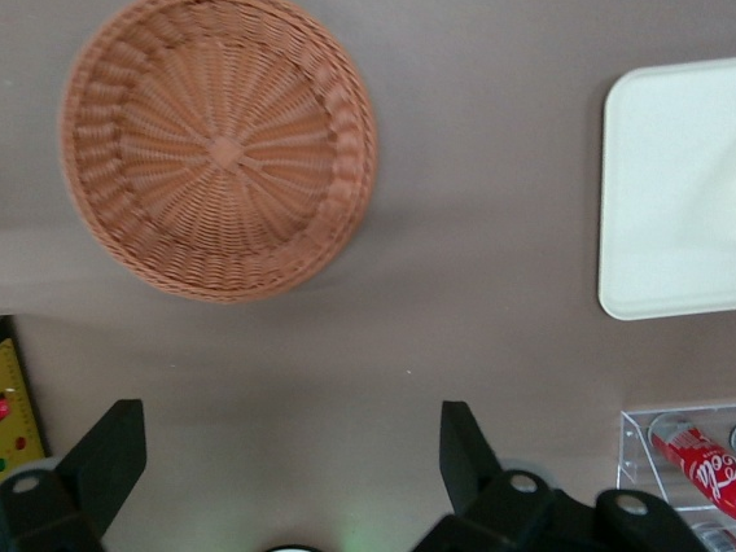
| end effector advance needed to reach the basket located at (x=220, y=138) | 0.366 m |
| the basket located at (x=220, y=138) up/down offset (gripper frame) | 0.104 m up |
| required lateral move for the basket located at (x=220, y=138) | left |
